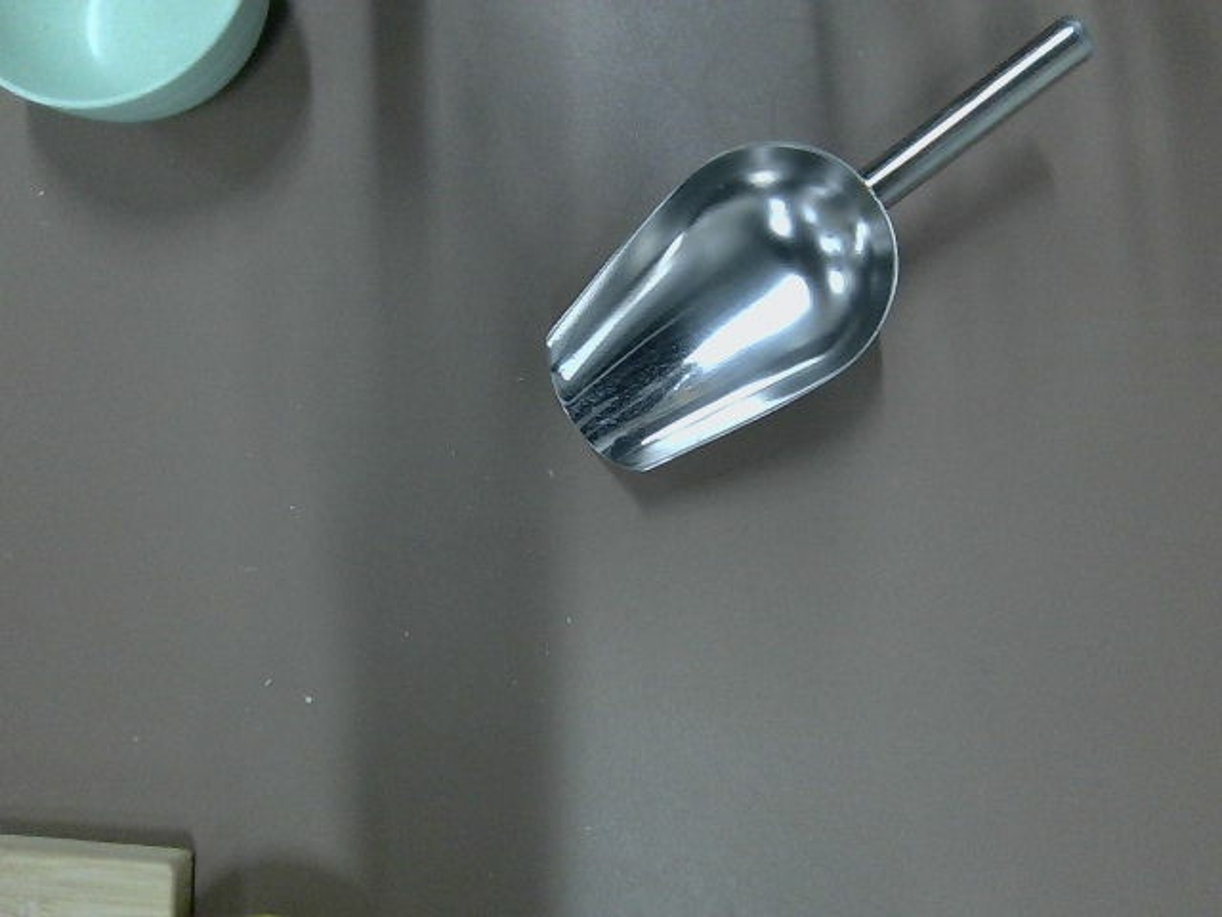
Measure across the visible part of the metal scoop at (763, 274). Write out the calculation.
True span ≈ 23.5 cm
Opposite edges: (564, 408), (1085, 60)
Span in pixels = sqrt((1085 - 564)^2 + (408 - 60)^2) = 627 px
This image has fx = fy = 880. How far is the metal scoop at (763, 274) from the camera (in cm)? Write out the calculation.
Depth = focal length * true span / span in pixels = 880 * 23.5 / 627 = 33.0 cm
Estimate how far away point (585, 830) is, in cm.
36.7
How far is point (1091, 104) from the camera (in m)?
0.37
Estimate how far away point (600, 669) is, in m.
0.37
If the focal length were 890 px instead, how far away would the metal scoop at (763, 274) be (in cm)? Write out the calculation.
Depth = focal length * true span / span in pixels = 890 * 23.5 / 627 = 33.4 cm
